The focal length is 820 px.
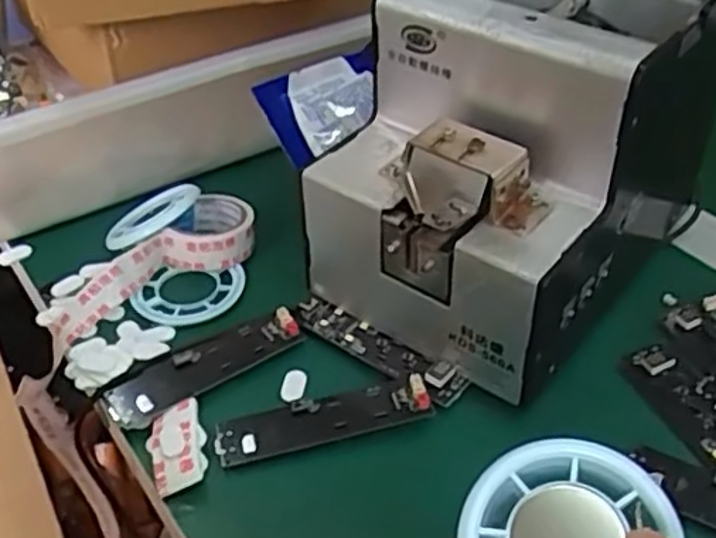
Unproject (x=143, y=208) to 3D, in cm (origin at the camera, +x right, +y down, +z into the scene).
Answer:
(-12.0, -3.4, 45.8)

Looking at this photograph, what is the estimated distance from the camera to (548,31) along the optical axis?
1.059 ft

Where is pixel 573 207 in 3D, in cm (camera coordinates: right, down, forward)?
(9.0, -2.6, 34.1)

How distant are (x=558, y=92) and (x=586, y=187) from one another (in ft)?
0.135

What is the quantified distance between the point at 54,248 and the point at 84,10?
0.132 m

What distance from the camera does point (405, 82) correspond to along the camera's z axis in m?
0.377

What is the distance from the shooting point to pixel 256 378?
38.3cm

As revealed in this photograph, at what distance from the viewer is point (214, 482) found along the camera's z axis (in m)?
0.339

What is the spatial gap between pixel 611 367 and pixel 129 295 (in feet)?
0.785

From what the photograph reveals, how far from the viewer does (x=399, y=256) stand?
357mm

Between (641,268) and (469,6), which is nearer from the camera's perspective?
(469,6)

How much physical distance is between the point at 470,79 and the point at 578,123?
0.052 m

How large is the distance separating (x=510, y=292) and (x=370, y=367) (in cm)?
8.9

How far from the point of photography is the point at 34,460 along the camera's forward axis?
73.4 cm

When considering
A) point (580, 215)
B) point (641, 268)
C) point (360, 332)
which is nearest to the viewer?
point (580, 215)

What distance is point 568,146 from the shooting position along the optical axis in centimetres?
33.9

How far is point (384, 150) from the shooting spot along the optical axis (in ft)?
1.249

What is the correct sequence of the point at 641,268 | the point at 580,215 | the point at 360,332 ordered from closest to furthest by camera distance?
the point at 580,215 < the point at 360,332 < the point at 641,268

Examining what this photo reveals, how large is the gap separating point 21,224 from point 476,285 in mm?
264

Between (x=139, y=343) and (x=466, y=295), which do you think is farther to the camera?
(x=139, y=343)

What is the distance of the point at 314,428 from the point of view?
1.163 feet

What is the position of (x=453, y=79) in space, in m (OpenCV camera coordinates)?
(0.042, -0.083, 0.358)

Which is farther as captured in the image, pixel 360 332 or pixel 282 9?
pixel 282 9
